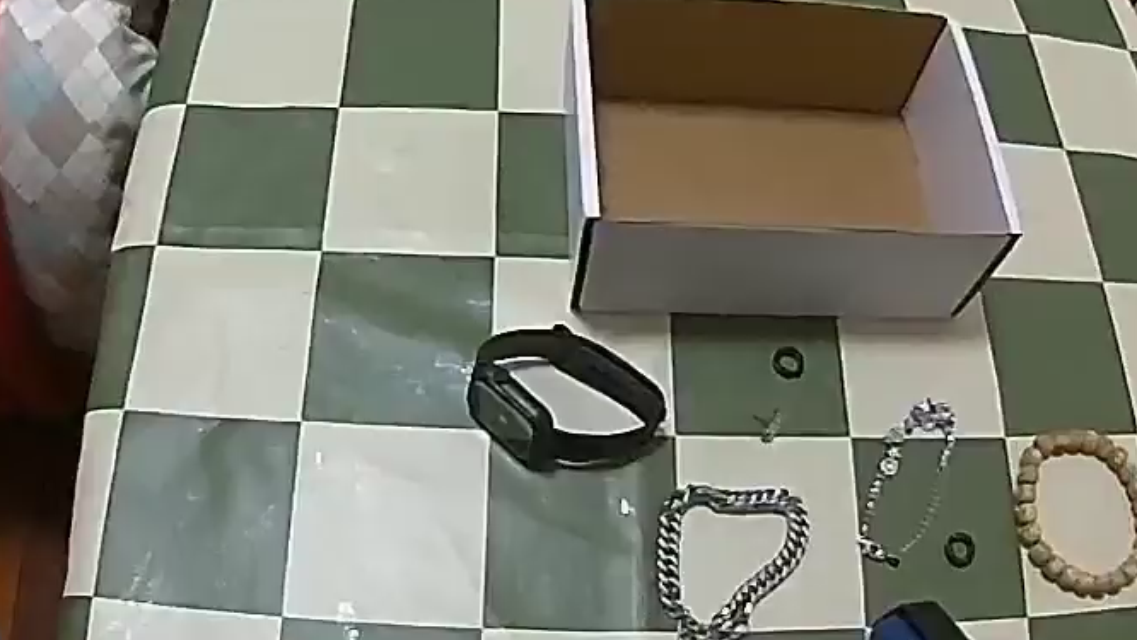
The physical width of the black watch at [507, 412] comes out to 76 mm.
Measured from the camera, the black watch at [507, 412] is 402 mm away.
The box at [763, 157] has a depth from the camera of 469 mm.
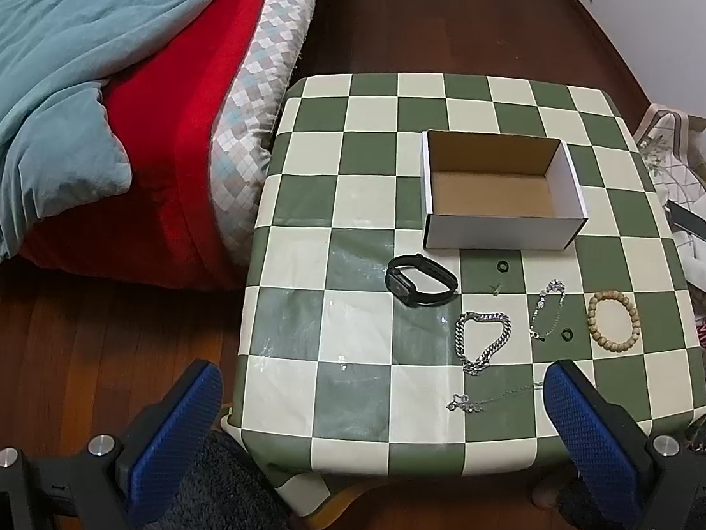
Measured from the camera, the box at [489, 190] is 482 mm away.
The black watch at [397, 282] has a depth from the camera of 406 mm.
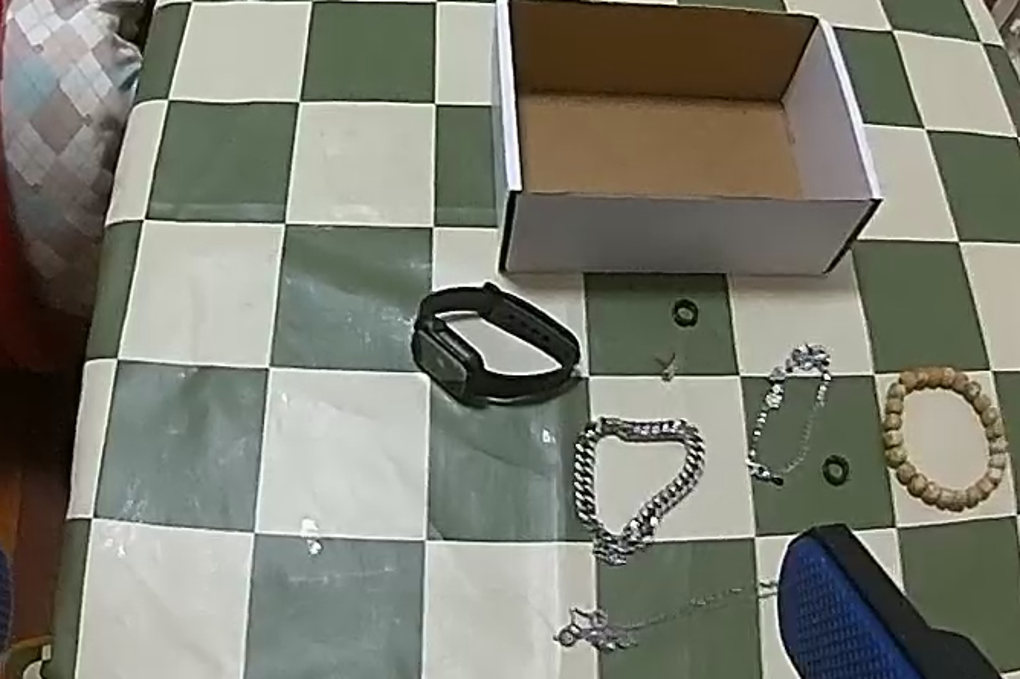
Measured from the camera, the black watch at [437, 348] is 421 mm away.
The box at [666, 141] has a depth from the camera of 494 mm.
